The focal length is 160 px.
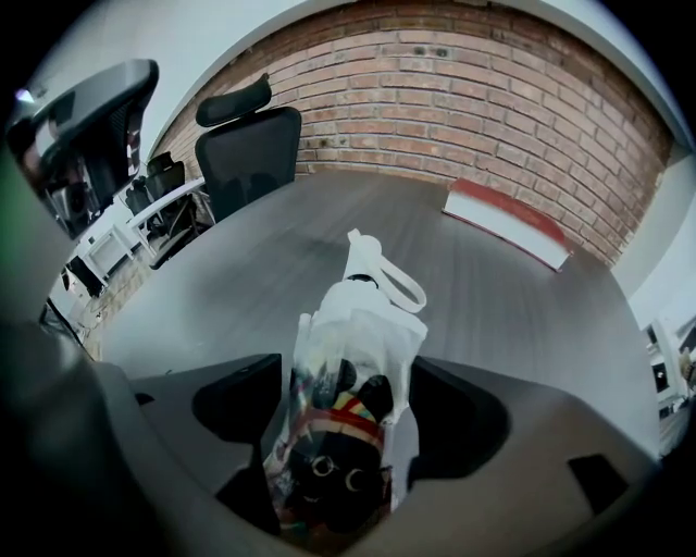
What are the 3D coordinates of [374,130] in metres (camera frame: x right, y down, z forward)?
(0.109, -0.580, 0.513)

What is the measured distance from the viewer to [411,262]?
21.0cm

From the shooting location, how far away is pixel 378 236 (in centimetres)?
25.2

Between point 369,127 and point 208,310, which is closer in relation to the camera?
point 208,310

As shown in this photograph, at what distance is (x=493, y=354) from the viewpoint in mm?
120

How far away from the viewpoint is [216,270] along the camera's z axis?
220mm

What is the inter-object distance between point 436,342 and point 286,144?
76.5cm

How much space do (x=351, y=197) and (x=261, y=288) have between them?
296 mm

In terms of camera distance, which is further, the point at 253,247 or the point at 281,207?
the point at 281,207

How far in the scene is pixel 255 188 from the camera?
2.046ft

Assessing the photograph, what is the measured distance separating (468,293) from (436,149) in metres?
0.599

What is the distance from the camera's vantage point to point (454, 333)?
0.459 feet

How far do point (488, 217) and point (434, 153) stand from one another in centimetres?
42.0

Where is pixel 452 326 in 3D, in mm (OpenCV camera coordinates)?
(106, 49, 145)

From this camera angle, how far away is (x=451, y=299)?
16.6 centimetres

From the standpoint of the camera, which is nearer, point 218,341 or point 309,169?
point 218,341

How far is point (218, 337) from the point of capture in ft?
0.479

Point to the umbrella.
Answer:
(353, 348)
